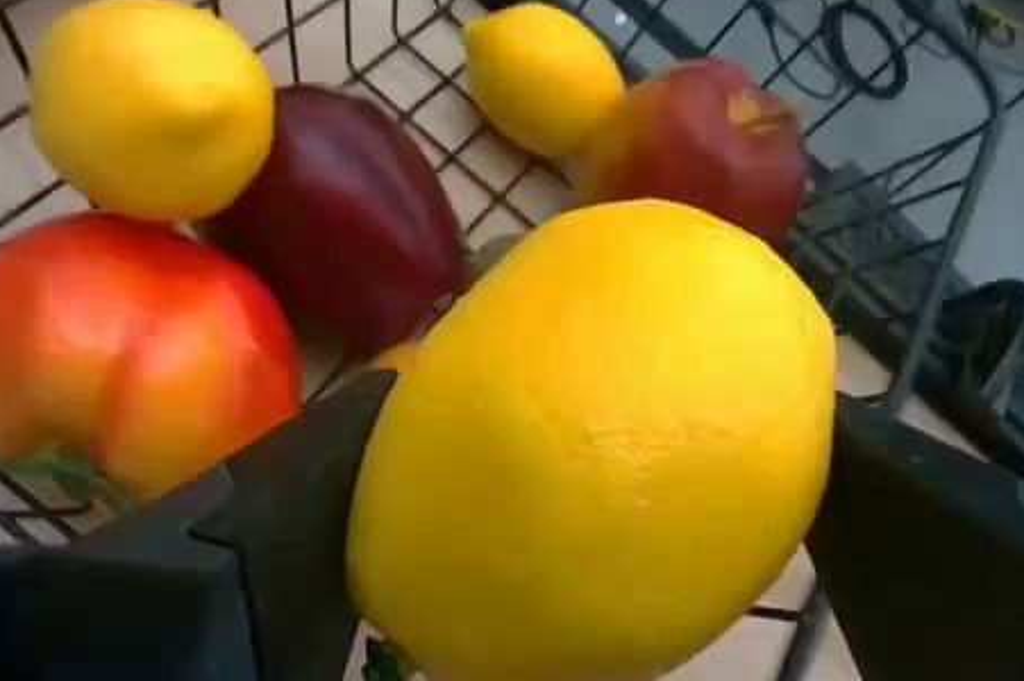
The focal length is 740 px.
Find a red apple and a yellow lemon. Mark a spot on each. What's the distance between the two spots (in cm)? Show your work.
Red apple: at (698, 139), depth ≈ 23.8 cm
Yellow lemon: at (548, 87), depth ≈ 27.5 cm
Difference in the image plane ≈ 5.4 cm
Depth difference = 27.5 − 23.8 = 3.7 cm
Total distance = √(difference in the image plane² + depth difference²) = √(5.4² + 3.7²) = 6.5 cm
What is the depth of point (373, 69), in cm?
30.2
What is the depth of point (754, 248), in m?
0.09
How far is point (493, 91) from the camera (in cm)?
28.1
